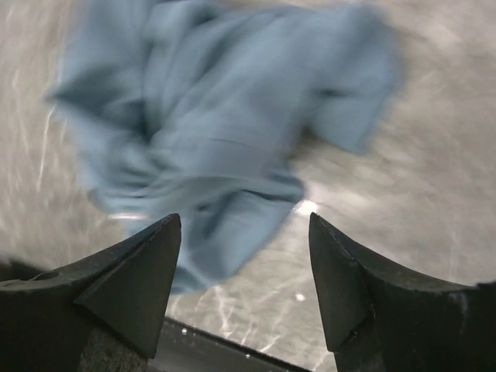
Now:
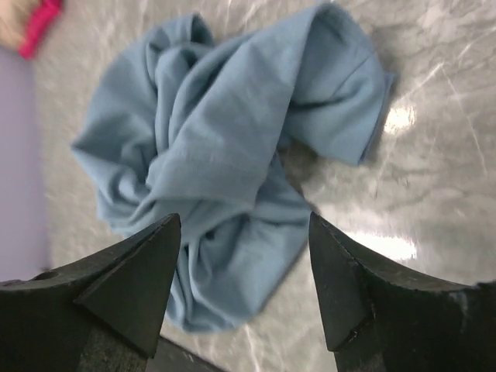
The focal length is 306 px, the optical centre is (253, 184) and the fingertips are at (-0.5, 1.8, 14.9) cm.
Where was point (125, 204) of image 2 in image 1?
[127, 173]
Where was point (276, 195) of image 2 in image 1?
[270, 171]
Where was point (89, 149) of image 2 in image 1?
[78, 100]
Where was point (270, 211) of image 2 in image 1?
[263, 185]
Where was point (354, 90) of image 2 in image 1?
[363, 84]
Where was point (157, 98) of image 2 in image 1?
[157, 55]
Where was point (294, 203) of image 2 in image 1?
[285, 179]
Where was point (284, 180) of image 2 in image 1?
[279, 157]
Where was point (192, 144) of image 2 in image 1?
[221, 122]
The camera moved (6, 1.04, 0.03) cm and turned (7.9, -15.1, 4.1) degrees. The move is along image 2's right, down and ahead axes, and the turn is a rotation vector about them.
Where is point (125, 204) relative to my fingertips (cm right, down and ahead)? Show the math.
Same point in image 1: (127, 173)
Lens distortion: small
Without the rotation = (127, 173) rotated by (-7.9, 15.1, -4.1) degrees = (215, 221)
Parallax in x = 215 − 125 = 90 px
Pixels from centre = 215 − 253 = -38 px
Depth = (focal length × move right − pixels from centre × move ahead) ÷ parallax = (306 × 6 − (-38) × 0.03) ÷ 90 = (1836 − (-1.14)) ÷ 90 = 1837.14 ÷ 90 = 20.4 cm
Right of the camera = (x − centre x) × depth ÷ focal length = (125 − 253) × 20.4 ÷ 306 = -8.5 cm
Down from the camera = (y − centre y) × depth ÷ focal length = (204 − 184) × 20.4 ÷ 306 = 1.3 cm
Offset = (right, down, depth) − fingertips = (-8.5, 1.3, 20.4) − (-0.5, 1.8, 14.9) = (-8.0, -0.5, 5.5) cm
Is that point where the fingertips would close? no
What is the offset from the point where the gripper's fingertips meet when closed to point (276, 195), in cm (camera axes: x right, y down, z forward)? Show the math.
Same point in image 1: (270, 171)
Lens distortion: small
Without the rotation = (270, 171) rotated by (-7.9, 15.1, -4.1) degrees = (355, 210)
Parallax in x = 355 − 276 = 79 px
Pixels from centre = 355 − 253 = 102 px
Depth = (focal length × move right − pixels from centre × move ahead) ÷ parallax = (306 × 6 − 102 × 0.03) ÷ 79 = (1836 − 3.06) ÷ 79 = 1832.94 ÷ 79 = 23.2 cm
Right of the camera = (x − centre x) × depth ÷ focal length = (276 − 253) × 23.2 ÷ 306 = 1.7 cm
Down from the camera = (y − centre y) × depth ÷ focal length = (195 − 184) × 23.2 ÷ 306 = 0.8 cm
Offset = (right, down, depth) − fingertips = (1.7, 0.8, 23.2) − (-0.5, 1.8, 14.9) = (2.2, -1.0, 8.3) cm
Is that point where the fingertips would close? no
